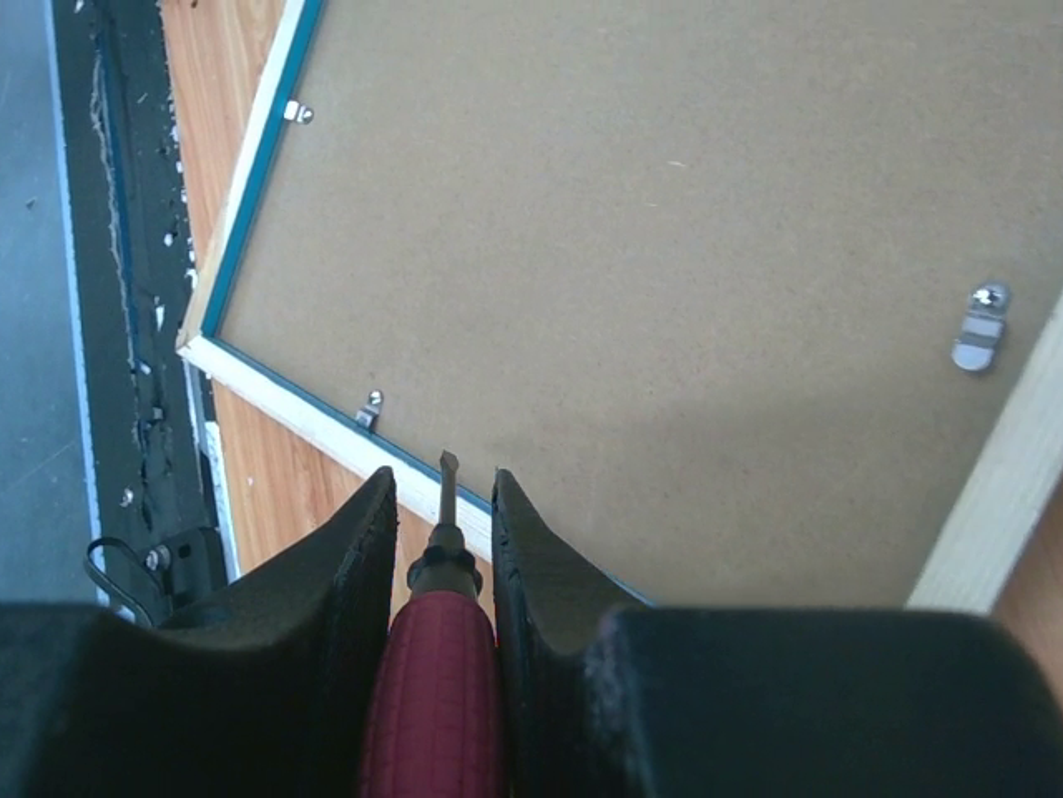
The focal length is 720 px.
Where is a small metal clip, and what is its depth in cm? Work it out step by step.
Location: (980, 331)
Opposite edges: (968, 371), (997, 282)
Apparent size = sqrt((997 - 968)**2 + (371 - 282)**2) = 94 px
Actual size ~ 2.4 cm
Distance = focal length * actual size / apparent size = 720 * 2.4 / 94 = 18.4 cm
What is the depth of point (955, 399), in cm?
18.1
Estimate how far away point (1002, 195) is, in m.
0.18
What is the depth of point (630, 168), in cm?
24.2
